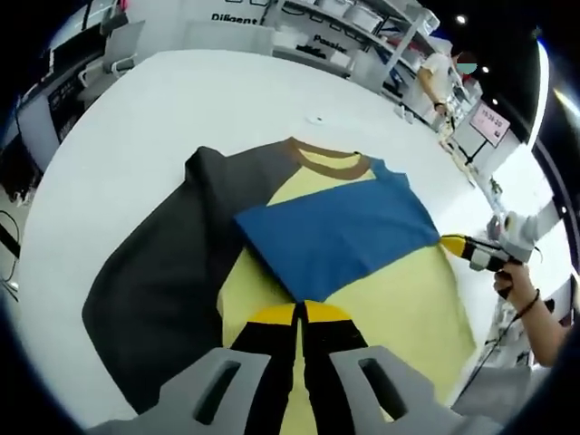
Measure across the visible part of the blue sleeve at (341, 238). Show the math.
Real size: about 9.9 cm
Edge pixels: (318, 192), (362, 278)
Apparent size = sqrt((362 - 318)^2 + (278 - 192)^2) = 97 px
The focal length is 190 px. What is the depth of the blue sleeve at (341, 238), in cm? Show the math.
Distance = focal length * real size / apparent size = 190 * 9.9 / 97 = 19.4 cm
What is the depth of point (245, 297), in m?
0.126
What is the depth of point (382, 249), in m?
0.199
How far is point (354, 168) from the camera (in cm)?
26.2
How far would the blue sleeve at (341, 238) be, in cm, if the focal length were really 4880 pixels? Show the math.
Distance = focal length * real size / apparent size = 4880 * 9.9 / 97 = 498.1 cm
